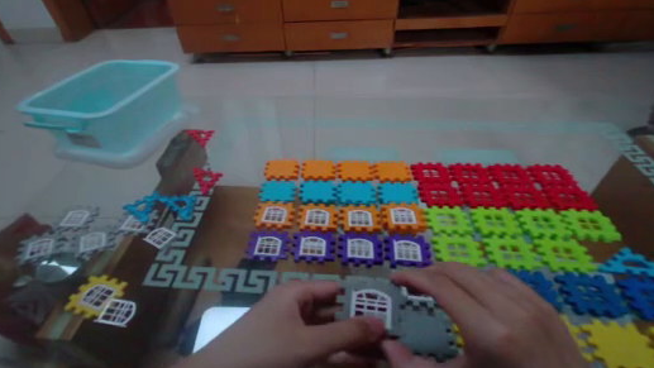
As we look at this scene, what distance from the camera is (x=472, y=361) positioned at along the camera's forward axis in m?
0.27

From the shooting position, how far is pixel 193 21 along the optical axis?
1.67 metres

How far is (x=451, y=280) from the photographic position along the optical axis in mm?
301

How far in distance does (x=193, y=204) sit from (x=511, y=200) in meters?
0.44

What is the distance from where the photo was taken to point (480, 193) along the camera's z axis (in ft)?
1.89

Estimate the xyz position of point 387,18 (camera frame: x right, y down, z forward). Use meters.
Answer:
(0.272, -0.961, 1.616)

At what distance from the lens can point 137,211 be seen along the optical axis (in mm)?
548

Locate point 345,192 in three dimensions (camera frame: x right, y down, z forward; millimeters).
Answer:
(25, 12, 575)

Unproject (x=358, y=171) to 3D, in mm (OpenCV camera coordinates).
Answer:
(46, -27, 609)

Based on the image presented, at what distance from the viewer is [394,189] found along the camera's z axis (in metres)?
0.58

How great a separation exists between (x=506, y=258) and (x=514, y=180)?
0.17 m

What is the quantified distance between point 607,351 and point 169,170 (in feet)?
2.31

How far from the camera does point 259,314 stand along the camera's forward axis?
303 millimetres

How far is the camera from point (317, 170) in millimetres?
613

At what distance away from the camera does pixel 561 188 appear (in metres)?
0.58

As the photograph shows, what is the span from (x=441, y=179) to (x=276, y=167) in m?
0.25
